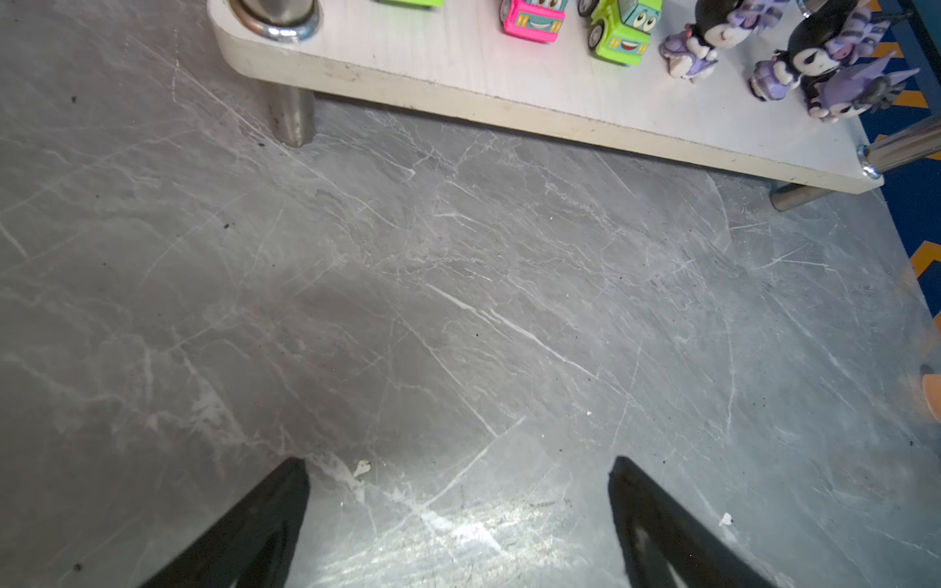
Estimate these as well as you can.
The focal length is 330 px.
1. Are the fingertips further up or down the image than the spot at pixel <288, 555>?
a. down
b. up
b. up
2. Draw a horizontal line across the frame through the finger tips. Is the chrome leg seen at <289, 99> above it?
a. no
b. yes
b. yes
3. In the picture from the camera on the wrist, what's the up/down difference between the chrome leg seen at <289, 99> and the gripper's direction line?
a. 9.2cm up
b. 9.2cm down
a. 9.2cm up
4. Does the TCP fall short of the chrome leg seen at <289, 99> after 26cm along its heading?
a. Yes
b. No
b. No
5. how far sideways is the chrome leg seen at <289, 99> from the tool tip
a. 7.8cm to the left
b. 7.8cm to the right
a. 7.8cm to the left
